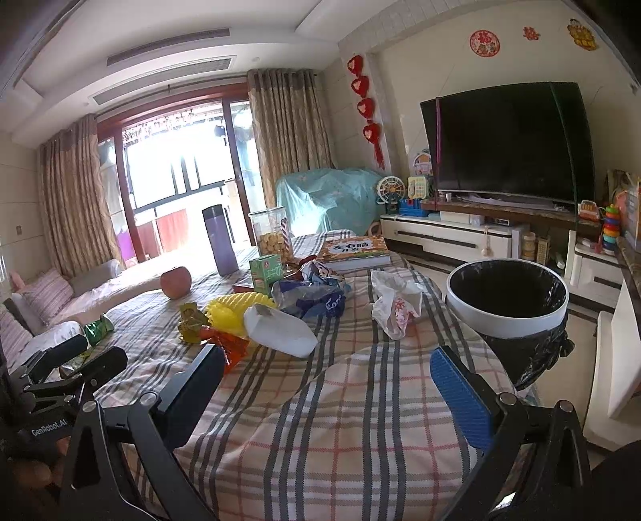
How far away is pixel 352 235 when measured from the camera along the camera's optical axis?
79.5 cm

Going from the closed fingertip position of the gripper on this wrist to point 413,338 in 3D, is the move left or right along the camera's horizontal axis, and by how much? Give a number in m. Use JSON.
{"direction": "right", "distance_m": 0.103}

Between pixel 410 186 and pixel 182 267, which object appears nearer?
pixel 182 267

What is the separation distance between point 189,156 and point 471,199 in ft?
12.83

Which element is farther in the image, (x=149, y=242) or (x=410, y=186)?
(x=149, y=242)

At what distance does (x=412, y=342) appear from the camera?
267 millimetres

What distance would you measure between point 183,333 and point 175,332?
0.208 feet

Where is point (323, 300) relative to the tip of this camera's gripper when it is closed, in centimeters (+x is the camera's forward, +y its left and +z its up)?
(21.0, 0.4, 0.2)

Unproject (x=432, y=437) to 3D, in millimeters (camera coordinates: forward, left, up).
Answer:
(153, -85, -129)

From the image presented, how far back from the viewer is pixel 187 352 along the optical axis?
1.069 feet

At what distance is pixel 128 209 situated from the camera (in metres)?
1.94

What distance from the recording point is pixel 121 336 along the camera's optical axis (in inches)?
15.26

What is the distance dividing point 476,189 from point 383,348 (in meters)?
1.59

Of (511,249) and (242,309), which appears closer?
(242,309)

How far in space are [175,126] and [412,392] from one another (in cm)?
365.0

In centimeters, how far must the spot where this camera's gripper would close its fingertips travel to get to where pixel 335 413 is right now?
11.4

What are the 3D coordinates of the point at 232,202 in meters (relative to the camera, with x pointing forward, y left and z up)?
(3.744, 1.534, 1.205)

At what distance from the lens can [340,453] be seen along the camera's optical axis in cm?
15.9

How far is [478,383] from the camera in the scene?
6.9 centimetres

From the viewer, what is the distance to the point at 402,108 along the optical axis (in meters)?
1.77

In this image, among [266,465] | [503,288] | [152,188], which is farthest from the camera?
[152,188]

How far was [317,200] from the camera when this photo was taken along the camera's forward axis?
204.7 centimetres

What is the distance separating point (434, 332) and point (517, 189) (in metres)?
1.44

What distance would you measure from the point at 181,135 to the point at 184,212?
1236 millimetres

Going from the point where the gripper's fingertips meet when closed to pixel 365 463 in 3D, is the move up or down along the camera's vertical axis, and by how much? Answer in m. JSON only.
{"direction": "down", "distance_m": 0.107}

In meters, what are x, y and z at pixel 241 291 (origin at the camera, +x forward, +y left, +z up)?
(0.454, 0.161, -0.031)

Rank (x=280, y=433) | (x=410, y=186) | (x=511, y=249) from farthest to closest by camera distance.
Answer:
(x=410, y=186), (x=511, y=249), (x=280, y=433)
